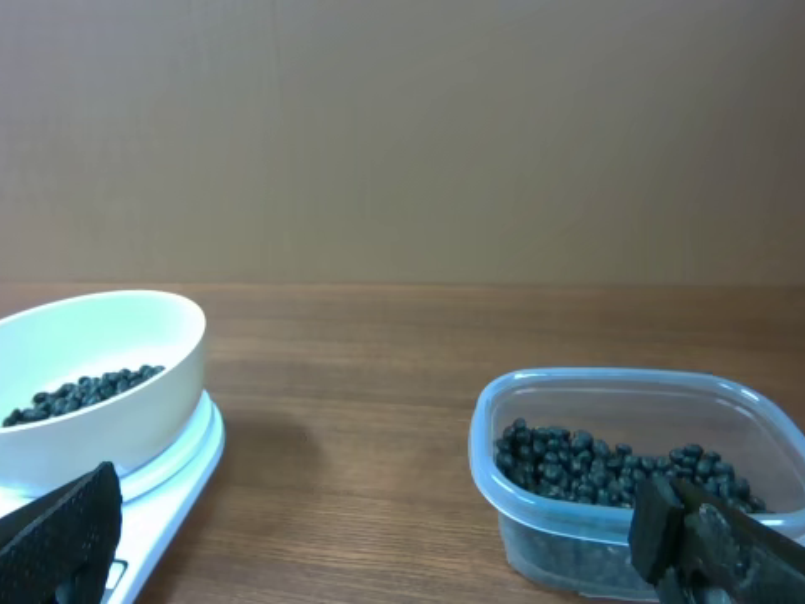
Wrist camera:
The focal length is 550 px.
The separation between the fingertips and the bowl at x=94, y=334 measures 382 millimetres.
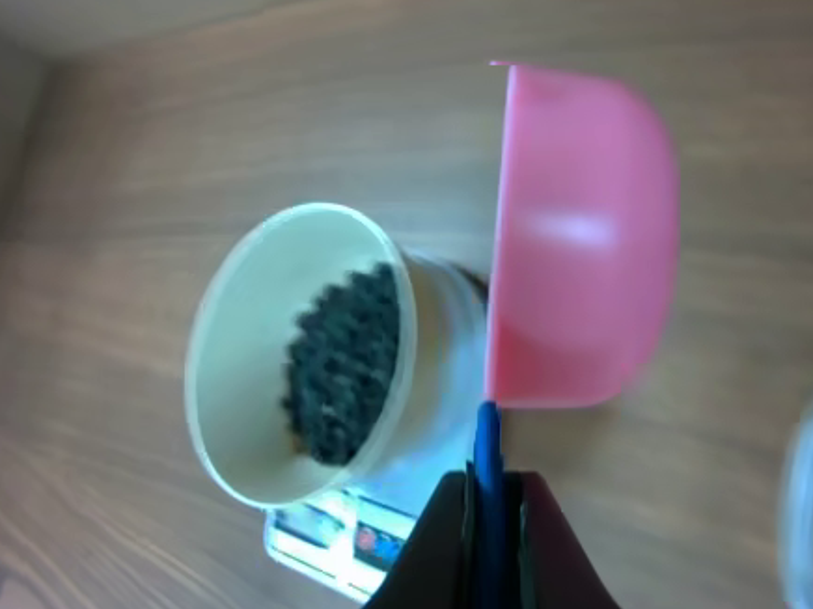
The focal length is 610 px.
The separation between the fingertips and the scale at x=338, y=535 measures 333 millimetres.
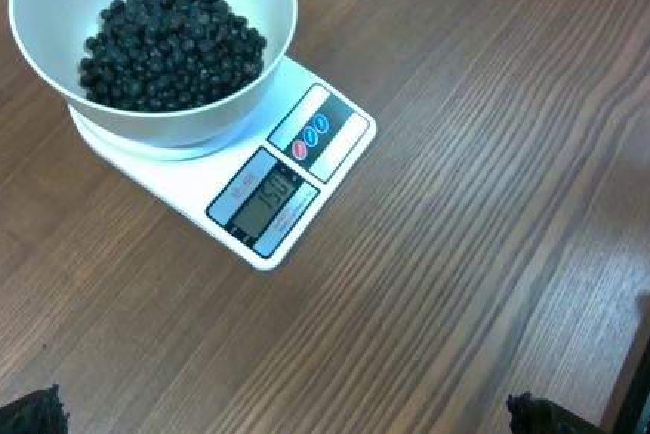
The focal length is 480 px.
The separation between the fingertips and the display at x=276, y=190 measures 260 millimetres.
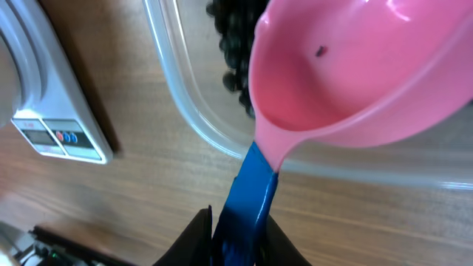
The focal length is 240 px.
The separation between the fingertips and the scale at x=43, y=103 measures 266 millimetres.
